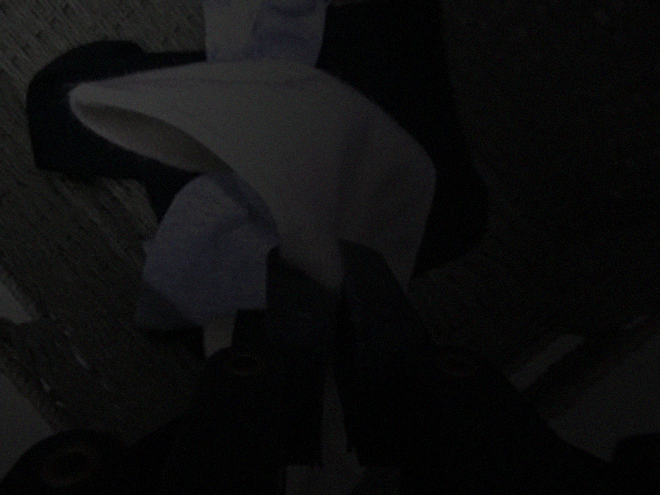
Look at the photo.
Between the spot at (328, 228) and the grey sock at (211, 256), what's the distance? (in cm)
16.9
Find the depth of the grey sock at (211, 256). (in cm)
25.8
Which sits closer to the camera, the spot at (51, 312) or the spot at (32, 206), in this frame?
spot at (51, 312)
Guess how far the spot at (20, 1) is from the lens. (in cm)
27.7
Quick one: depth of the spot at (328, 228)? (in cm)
10.1
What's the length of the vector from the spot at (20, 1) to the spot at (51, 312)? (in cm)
18.3
